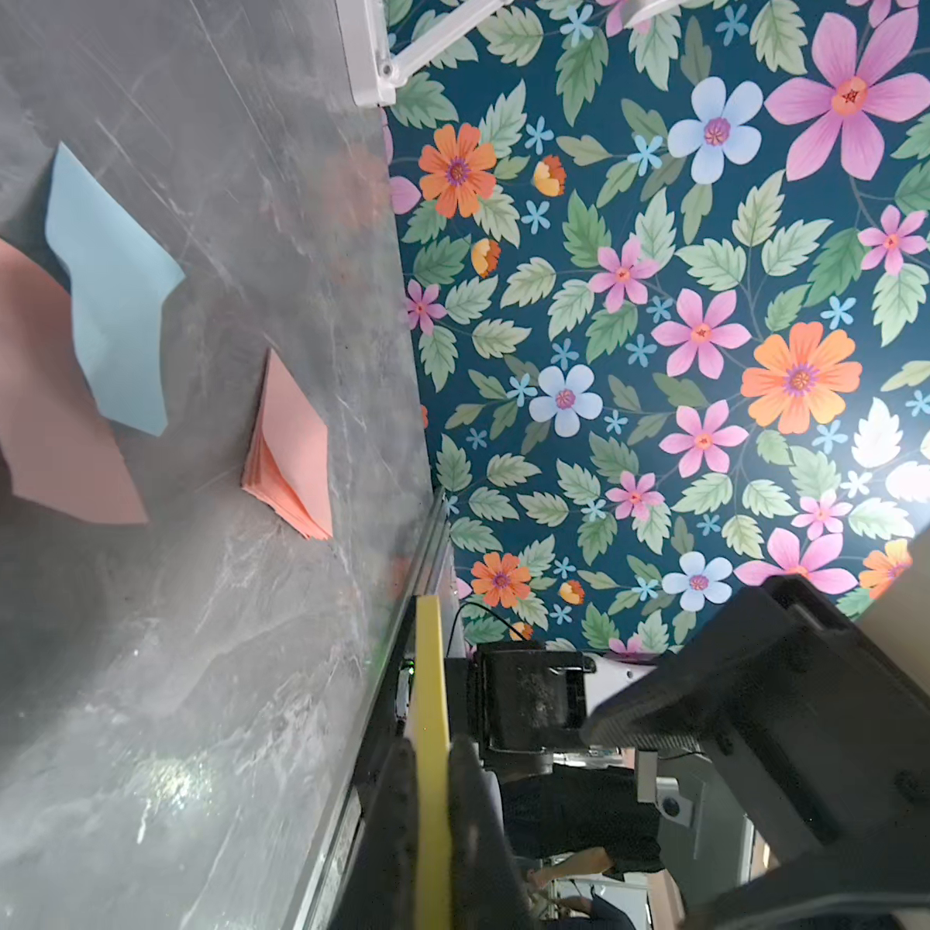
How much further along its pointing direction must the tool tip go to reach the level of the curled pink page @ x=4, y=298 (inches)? about 3 in
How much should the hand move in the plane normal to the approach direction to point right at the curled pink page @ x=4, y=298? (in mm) left by 116 mm / up by 64 mm
